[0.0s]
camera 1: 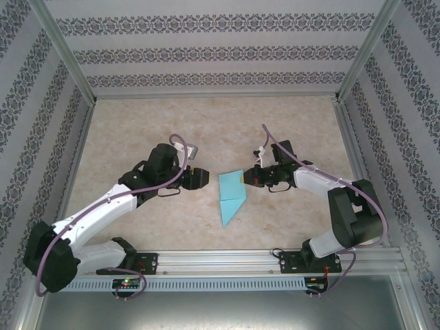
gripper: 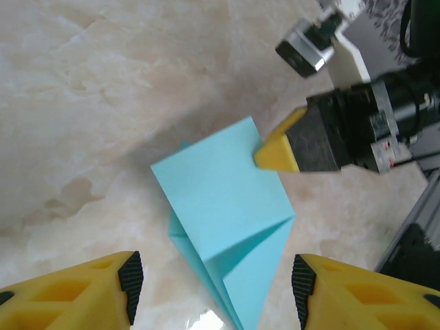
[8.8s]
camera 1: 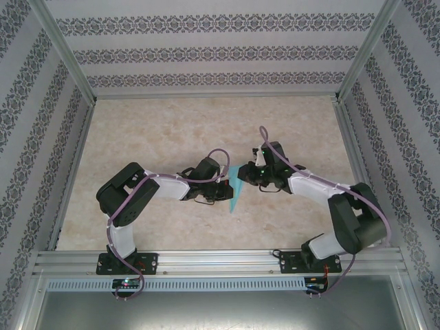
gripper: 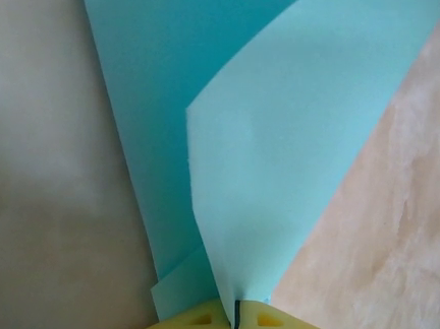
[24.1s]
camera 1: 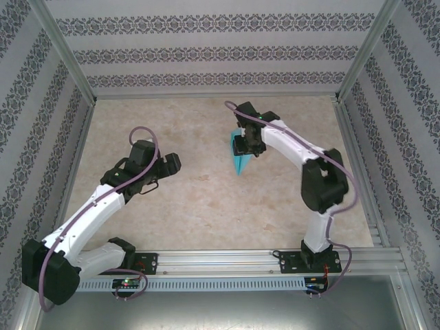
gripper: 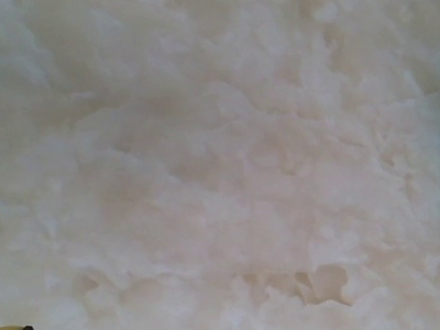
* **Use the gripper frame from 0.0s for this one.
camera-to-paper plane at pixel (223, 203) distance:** 24.2 centimeters
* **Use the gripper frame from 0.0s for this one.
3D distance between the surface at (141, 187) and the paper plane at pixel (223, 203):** 8.3 centimeters
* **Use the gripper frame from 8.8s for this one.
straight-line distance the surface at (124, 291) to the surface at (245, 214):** 2.7 centimeters
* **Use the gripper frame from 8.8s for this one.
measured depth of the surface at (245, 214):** 7.9 centimeters
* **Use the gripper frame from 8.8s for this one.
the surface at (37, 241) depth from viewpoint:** 6.4 centimeters
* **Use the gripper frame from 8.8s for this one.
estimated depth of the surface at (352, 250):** 13.7 centimeters
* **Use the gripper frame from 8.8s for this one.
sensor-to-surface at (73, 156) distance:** 6.6 centimeters
